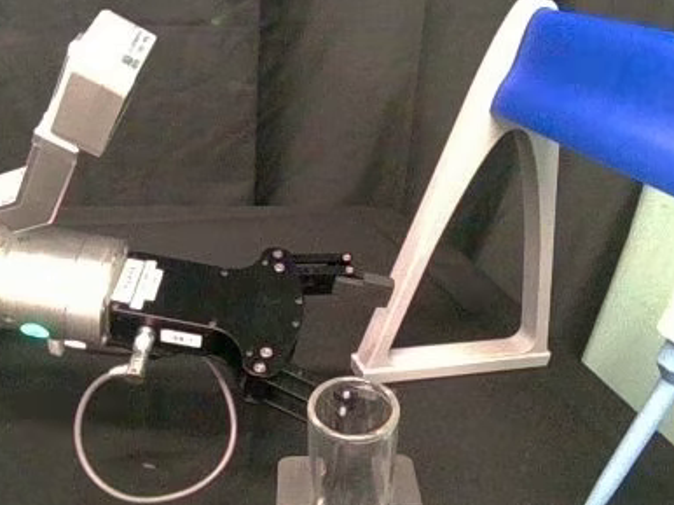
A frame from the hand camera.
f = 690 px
further back: the spot at pixel <612, 102> or the spot at pixel <608, 374>: The spot at pixel <608, 374>
farther of the spot at pixel <281, 53> and the spot at pixel <13, 469>: The spot at pixel <281, 53>
deeper of the blue bar seen at <645, 93> and the spot at pixel <620, 224>: The spot at pixel <620, 224>
